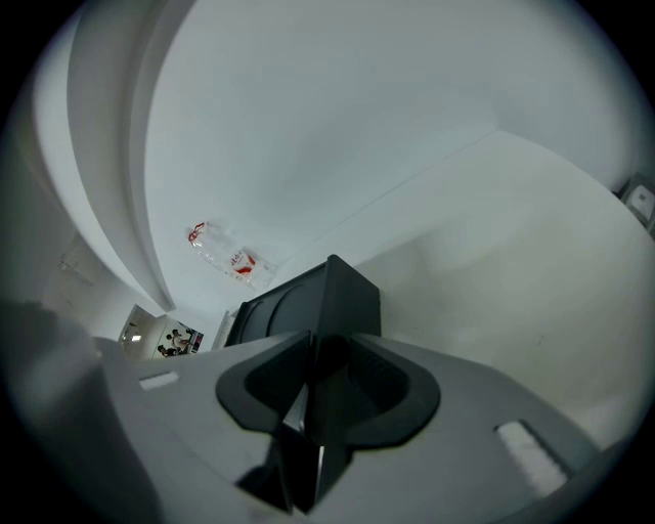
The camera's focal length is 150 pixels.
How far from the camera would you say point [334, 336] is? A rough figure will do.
11 centimetres
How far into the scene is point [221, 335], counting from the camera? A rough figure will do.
79 centimetres
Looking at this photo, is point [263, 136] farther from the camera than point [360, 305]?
Yes
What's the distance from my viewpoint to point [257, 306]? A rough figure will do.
22 centimetres
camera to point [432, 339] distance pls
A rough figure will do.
11 centimetres
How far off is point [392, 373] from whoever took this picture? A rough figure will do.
6 centimetres
